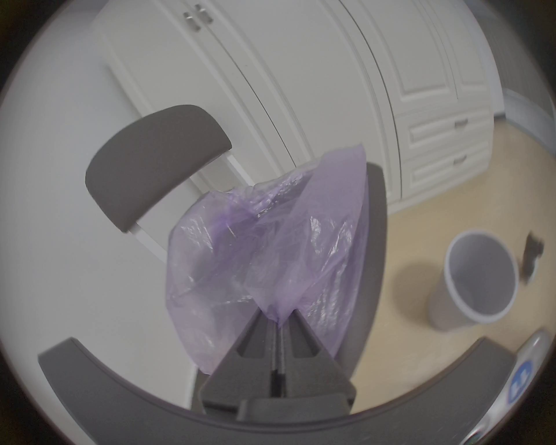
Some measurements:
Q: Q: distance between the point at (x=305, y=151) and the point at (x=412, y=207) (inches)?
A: Roughly 24.2 in.
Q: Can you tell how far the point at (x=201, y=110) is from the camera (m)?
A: Roughly 0.353 m.
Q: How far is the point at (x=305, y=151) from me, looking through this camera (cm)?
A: Roughly 48.5 cm.
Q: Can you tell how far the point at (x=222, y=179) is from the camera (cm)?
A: Roughly 56.0 cm.
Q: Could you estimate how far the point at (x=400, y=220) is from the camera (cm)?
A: Roughly 59.3 cm.
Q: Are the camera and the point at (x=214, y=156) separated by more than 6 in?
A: Yes.
